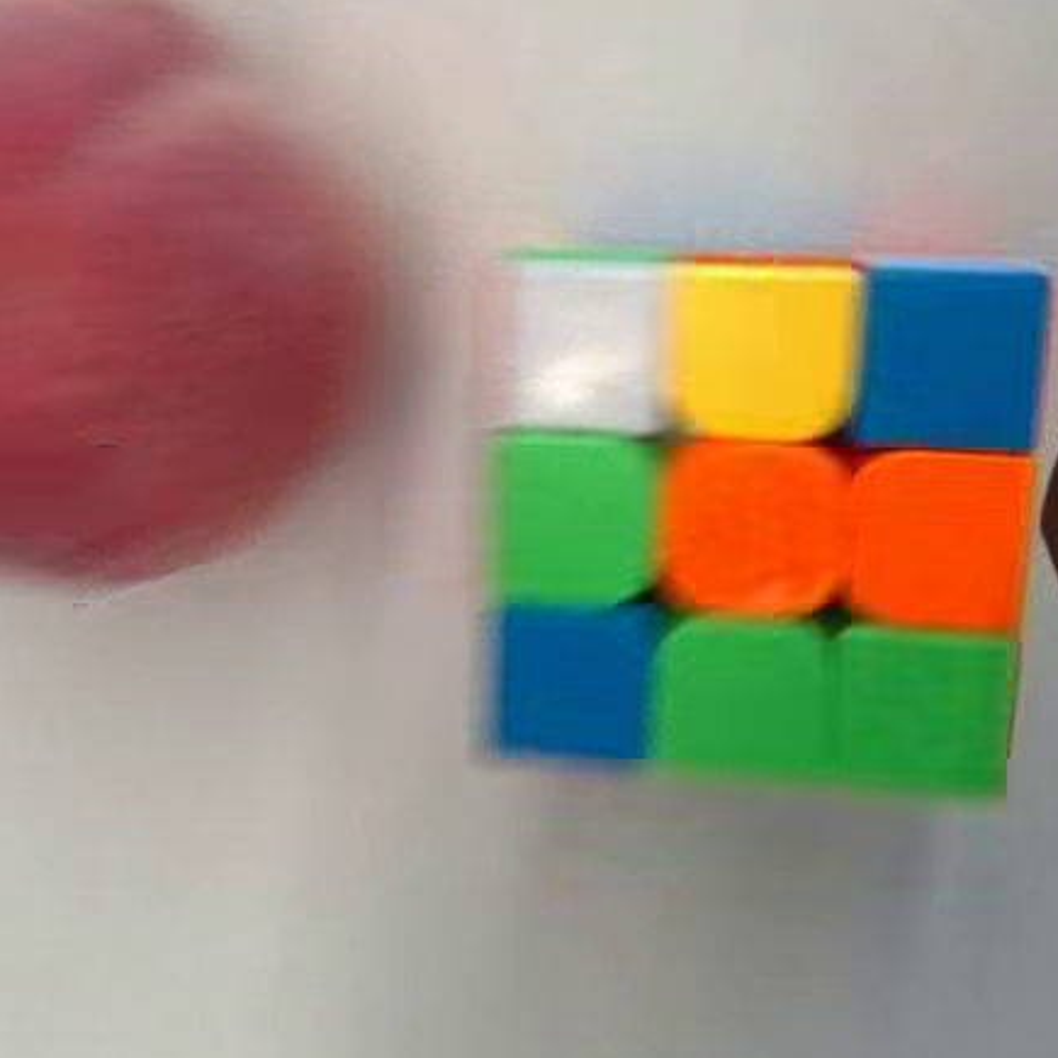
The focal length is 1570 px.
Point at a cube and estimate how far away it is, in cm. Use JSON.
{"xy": [572, 650], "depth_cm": 16.9}
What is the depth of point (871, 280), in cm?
15.3
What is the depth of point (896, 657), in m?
0.159
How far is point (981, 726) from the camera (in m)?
0.157
